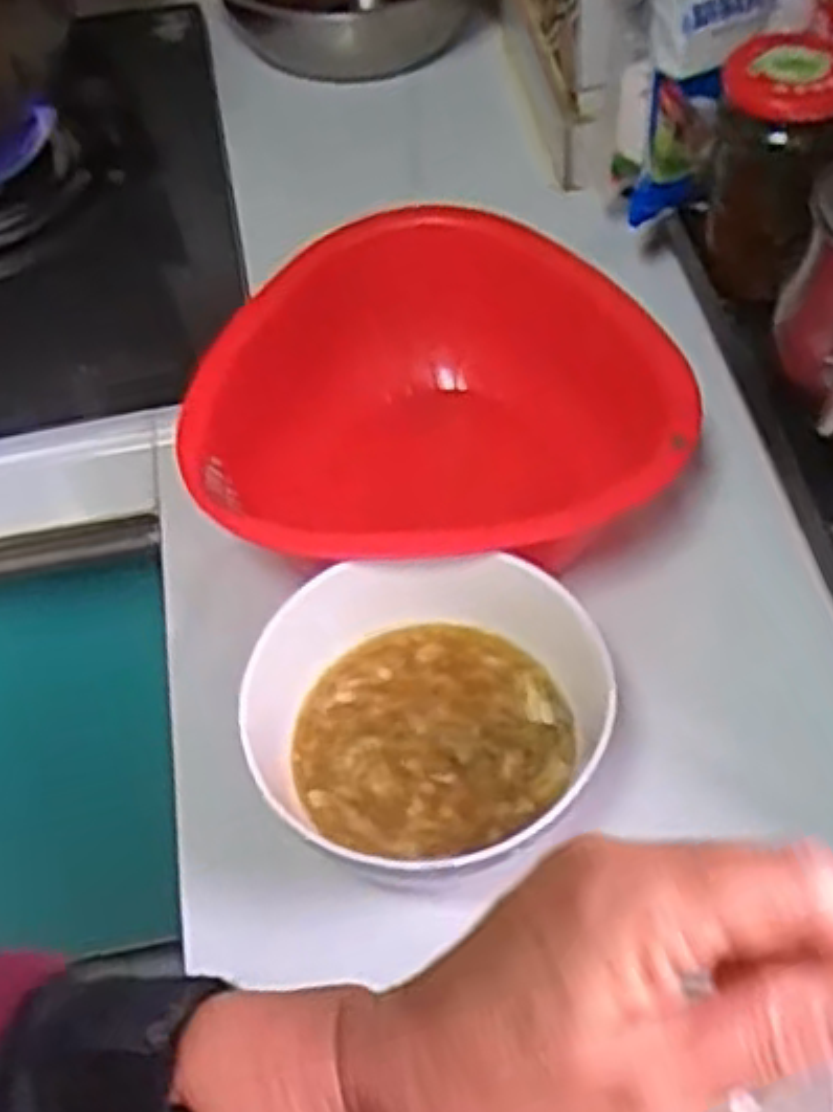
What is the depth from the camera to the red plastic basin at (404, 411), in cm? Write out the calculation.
Edge pixels: (180, 405), (701, 405)
True size parallel to the image plane ≈ 27.0 cm
Size in pixels = 701 - 180 = 521 px
Focal length ≈ 1270 px
Depth = focal length × true size / size in pixels = 1270 × 27.0 / 521 = 65.8 cm
